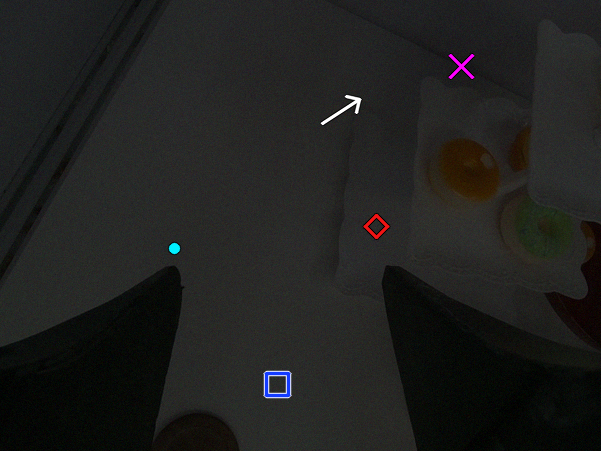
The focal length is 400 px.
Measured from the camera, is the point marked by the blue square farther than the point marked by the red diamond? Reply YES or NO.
NO

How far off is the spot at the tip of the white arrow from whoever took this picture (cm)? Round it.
56

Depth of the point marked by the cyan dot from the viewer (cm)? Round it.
45

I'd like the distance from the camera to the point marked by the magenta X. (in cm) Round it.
63

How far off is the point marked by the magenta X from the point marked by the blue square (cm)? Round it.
53

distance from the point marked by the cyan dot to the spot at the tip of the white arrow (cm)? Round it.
32

